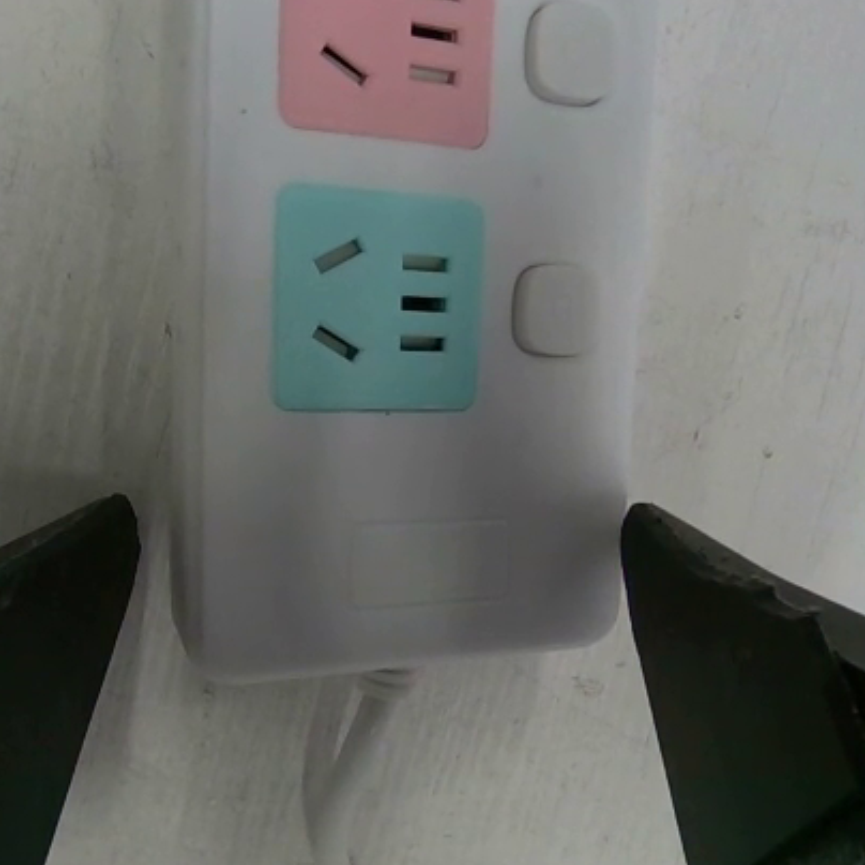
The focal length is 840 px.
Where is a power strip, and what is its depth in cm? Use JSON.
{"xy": [412, 350], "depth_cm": 13.3}
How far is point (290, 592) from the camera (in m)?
0.130
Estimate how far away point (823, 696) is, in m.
0.078
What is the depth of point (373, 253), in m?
0.128
